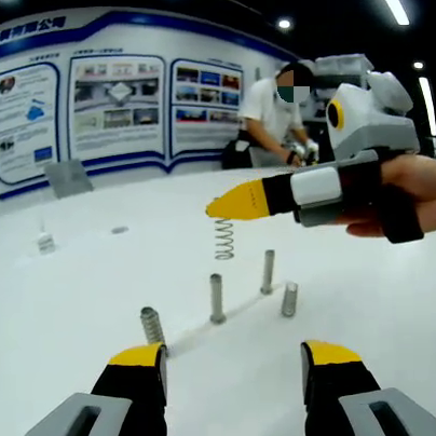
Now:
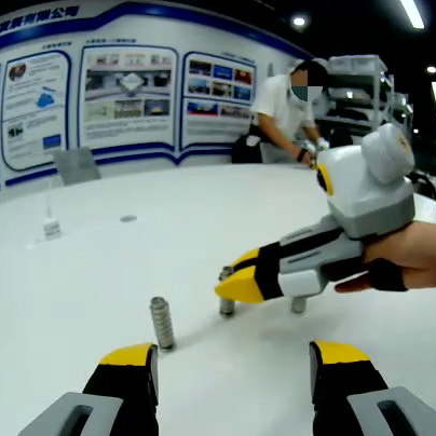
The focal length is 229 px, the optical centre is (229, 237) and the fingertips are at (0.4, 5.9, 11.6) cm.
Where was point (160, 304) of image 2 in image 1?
[150, 314]
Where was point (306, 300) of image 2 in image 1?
[295, 302]
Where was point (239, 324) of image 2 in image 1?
[230, 329]
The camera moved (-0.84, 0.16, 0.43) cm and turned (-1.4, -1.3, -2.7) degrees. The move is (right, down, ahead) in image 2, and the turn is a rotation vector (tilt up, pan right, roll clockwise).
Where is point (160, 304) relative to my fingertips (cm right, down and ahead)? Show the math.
In image 1: (150, 314)
Lens distortion: too large to triangulate
Depth by eye ≈ 16.5 cm
Right of the camera ≈ -5.3 cm
Down from the camera ≈ 5.1 cm
From the fingertips = (right, down, depth) - fingertips = (-5.3, 5.1, 16.5) - (0.4, 5.9, 11.6) = (-5.7, -0.8, 4.9) cm
Would the fingertips close on that exact spot? no
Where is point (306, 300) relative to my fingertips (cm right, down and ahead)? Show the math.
In image 1: (295, 302)
Lens distortion: small
With the camera's turn undone = (295, 302) rotated by (1.4, 1.3, 2.7) degrees = (297, 300)
Parallax in x = 297 - 306 = -9 px, too small to triangulate
Depth by eye ≈ 24.5 cm
Right of the camera ≈ 8.8 cm
Down from the camera ≈ 7.1 cm
From the fingertips = (right, down, depth) - fingertips = (8.8, 7.1, 24.5) - (0.4, 5.9, 11.6) = (8.4, 1.2, 12.9) cm
Would the fingertips close on that exact spot? no
